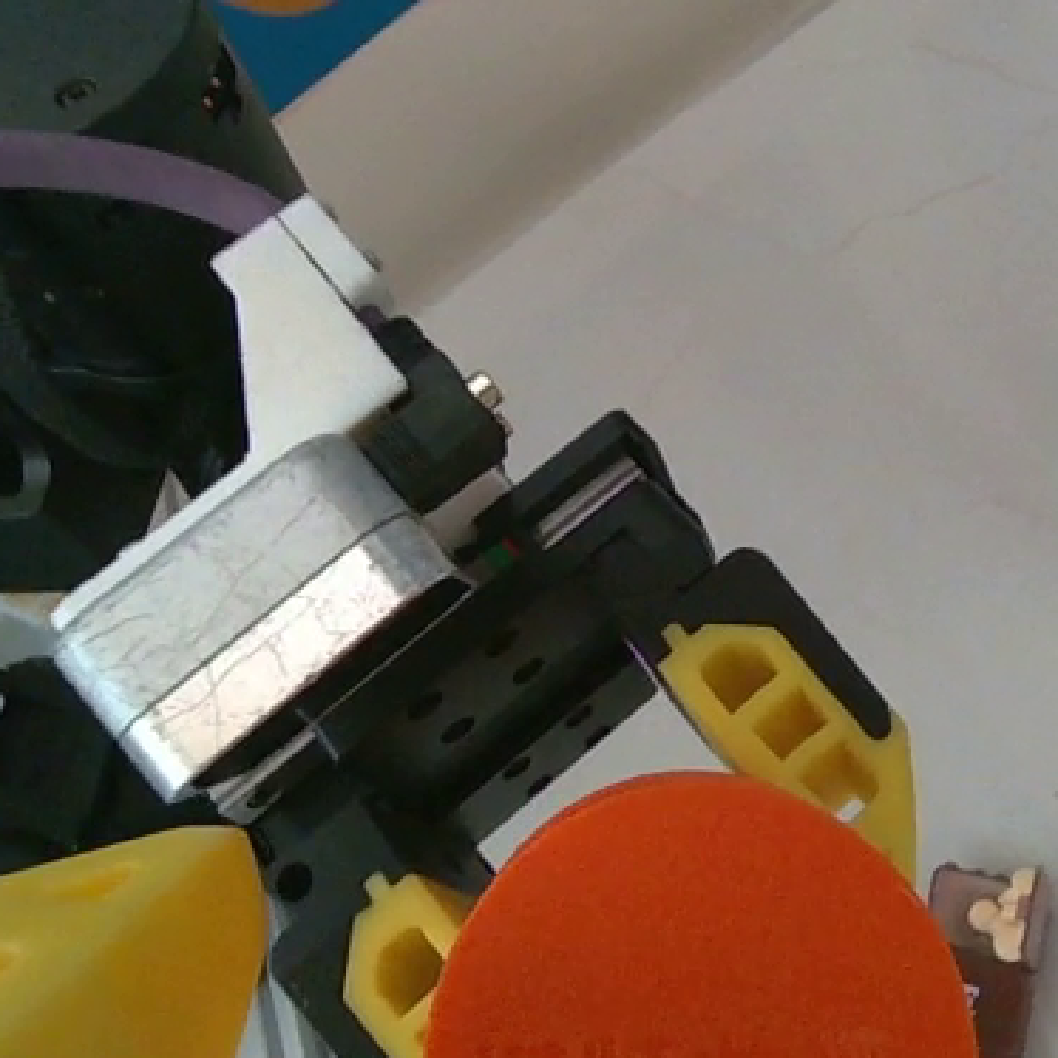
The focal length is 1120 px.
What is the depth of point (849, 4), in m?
0.700
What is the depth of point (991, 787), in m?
0.423
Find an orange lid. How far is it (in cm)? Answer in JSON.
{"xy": [696, 977], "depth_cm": 9.9}
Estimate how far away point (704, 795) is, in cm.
10.3
